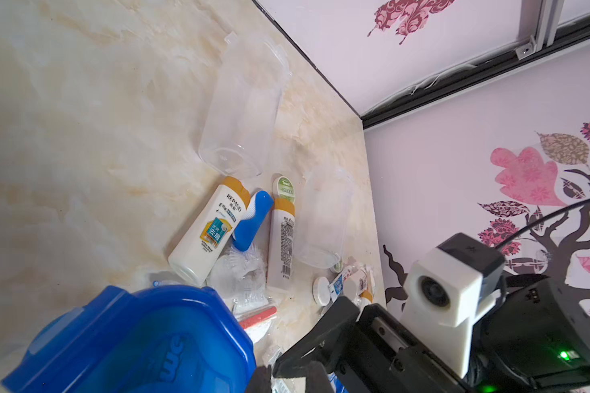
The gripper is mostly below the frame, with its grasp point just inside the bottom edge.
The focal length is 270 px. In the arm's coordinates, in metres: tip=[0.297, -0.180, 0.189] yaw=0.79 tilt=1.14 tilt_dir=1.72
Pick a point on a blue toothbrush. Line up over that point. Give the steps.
Blue toothbrush: at (252, 219)
Going straight down, the gripper lands at: (214, 372)
Gap right in the picture: about 0.140 m
Gap up in the picture: about 0.140 m
Picture right, in the arm's axes = (cos(yaw), sin(yaw)) = (cos(0.79), sin(0.79)) = (0.704, 0.710)
Picture up, in the arm's axes = (-sin(yaw), cos(yaw)) = (-0.710, 0.704)
Move = gap right * picture right + gap up * picture up = 0.140 * (0.704, 0.710) + 0.140 * (-0.710, 0.704) = (-0.001, 0.198) m
Target = tip + move = (0.297, -0.180) + (-0.001, 0.198) = (0.296, 0.018) m
Distance to move = sqrt((-0.001)^2 + 0.198^2) = 0.198 m
Lined up before moving (within 0.02 m)? 0.198 >= 0.02, so no
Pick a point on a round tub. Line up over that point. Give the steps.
Round tub: at (283, 189)
Going straight down, the gripper lands at: (214, 372)
Gap right in the picture: about 0.206 m
Gap up in the picture: about 0.207 m
Picture right, in the arm's axes = (cos(yaw), sin(yaw)) = (cos(0.79), sin(0.79)) = (0.704, 0.710)
Picture up, in the arm's axes = (-sin(yaw), cos(yaw)) = (-0.710, 0.704)
Move = gap right * picture right + gap up * picture up = 0.206 * (0.704, 0.710) + 0.207 * (-0.710, 0.704) = (-0.002, 0.292) m
Target = tip + move = (0.297, -0.180) + (-0.002, 0.292) = (0.295, 0.112) m
Distance to move = sqrt((-0.002)^2 + 0.292^2) = 0.292 m
Lined up before moving (within 0.02 m)? 0.292 >= 0.02, so no
